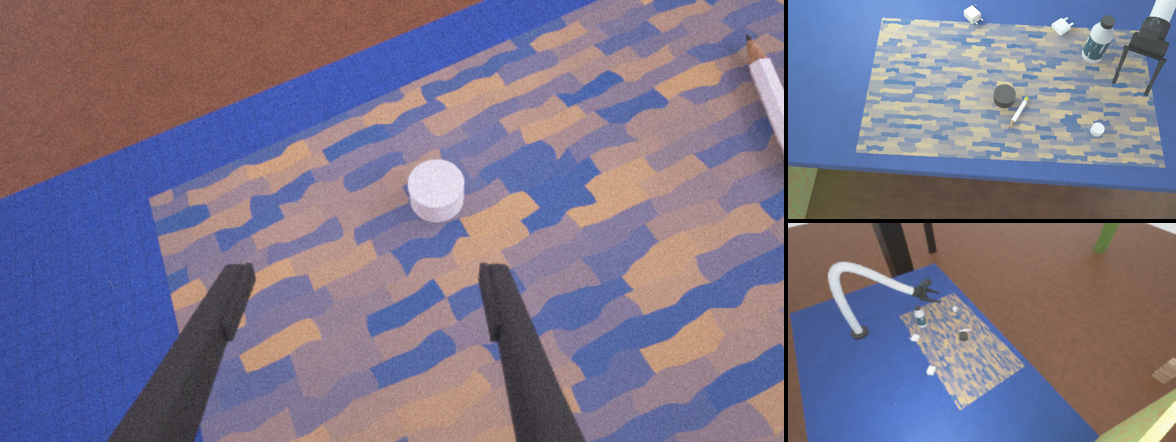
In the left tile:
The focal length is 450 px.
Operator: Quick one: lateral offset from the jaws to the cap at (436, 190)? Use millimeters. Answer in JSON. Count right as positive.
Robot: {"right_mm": 28}
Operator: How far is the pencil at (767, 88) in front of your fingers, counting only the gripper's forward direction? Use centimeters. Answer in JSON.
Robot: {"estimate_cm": 14.5}
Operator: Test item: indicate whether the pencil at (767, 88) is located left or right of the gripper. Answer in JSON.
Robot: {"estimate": "right"}
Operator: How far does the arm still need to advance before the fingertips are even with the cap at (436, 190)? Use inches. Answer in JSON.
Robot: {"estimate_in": 3.9}
